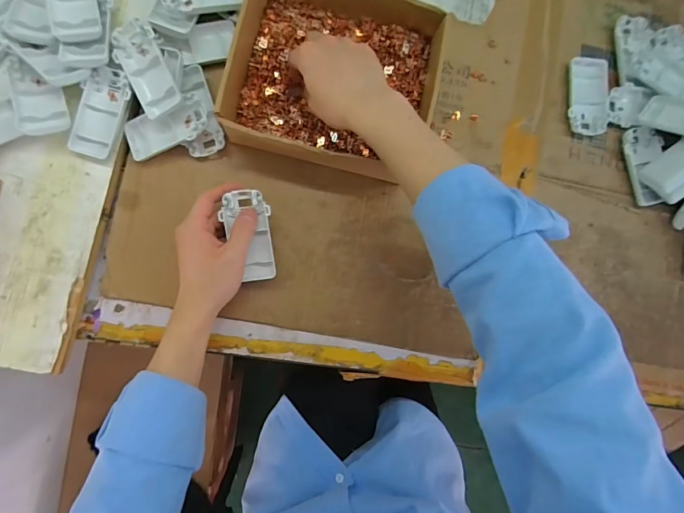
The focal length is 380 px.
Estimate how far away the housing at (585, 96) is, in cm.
47.5
